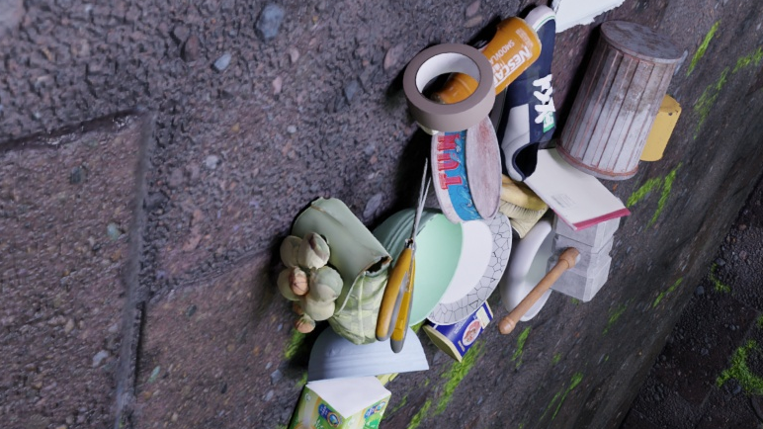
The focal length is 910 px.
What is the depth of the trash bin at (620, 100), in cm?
132.4
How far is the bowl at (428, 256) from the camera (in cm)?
109.5
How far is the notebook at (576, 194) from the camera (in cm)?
132.1
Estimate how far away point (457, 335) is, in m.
1.392
